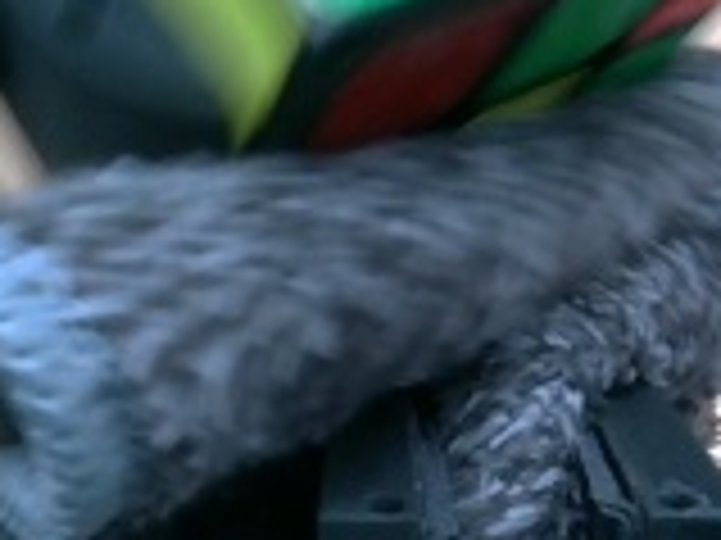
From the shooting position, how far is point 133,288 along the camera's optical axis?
0.083 meters

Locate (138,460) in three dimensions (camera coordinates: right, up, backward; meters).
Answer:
(-0.017, -0.015, -0.075)

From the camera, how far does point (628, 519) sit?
76mm

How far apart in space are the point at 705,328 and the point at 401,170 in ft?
0.124

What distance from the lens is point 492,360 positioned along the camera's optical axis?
90mm

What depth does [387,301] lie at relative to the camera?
0.094m

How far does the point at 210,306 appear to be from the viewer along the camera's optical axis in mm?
85

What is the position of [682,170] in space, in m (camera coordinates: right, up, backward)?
(0.033, 0.010, -0.100)

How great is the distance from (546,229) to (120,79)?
0.044 meters

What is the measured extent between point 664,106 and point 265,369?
49 mm

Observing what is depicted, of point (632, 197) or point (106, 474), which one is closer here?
point (106, 474)

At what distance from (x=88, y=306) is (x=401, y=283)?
2.9 cm

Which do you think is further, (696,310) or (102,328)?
(696,310)

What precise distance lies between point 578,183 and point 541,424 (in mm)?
22

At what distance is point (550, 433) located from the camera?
86 mm

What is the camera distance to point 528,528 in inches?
3.23

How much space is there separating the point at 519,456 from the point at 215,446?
2.6 centimetres

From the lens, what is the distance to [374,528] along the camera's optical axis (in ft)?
0.237

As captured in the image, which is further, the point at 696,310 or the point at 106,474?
the point at 696,310

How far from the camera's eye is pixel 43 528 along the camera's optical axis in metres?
0.073

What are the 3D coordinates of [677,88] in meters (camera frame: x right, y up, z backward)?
(0.033, 0.019, -0.104)
